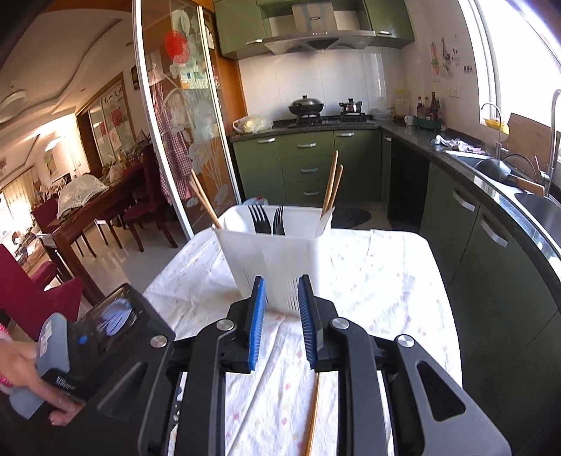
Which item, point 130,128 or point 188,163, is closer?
point 188,163

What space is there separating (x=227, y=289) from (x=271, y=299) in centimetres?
11.8

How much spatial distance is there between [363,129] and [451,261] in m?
1.294

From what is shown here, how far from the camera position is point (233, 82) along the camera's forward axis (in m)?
1.788

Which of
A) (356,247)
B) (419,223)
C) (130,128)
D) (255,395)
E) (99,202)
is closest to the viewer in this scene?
(255,395)

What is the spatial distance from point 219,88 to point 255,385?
6.679 ft

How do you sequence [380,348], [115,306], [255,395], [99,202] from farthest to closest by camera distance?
[99,202], [255,395], [115,306], [380,348]

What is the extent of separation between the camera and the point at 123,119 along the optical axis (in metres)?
2.412

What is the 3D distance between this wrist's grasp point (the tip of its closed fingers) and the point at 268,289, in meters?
0.174

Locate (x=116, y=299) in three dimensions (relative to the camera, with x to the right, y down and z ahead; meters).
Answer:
(-0.152, 0.063, 0.153)

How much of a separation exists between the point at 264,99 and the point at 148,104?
149.6 cm

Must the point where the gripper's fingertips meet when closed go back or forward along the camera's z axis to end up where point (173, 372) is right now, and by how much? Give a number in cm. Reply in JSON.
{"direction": "back", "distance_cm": 7.3}

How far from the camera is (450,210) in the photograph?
61.1 cm

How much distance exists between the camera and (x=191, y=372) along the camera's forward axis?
5.2 centimetres

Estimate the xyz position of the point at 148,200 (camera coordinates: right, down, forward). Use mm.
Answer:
(-1247, -303, 1781)

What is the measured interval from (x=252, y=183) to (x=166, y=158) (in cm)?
105.1

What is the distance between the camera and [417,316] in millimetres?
264

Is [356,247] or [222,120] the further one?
[222,120]

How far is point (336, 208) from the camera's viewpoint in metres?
1.997

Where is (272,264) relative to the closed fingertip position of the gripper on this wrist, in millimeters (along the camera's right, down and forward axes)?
(-9, 2, 129)

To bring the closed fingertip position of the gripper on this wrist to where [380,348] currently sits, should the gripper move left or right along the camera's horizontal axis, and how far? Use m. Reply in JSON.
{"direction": "right", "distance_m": 0.034}

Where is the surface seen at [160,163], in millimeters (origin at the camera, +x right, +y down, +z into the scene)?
(-639, -370, 1001)

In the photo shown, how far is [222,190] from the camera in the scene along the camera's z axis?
1733 millimetres

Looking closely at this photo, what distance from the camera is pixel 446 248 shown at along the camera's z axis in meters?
0.649

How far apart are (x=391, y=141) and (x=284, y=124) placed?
1030mm

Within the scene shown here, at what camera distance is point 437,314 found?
25.5cm

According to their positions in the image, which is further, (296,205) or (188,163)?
(296,205)
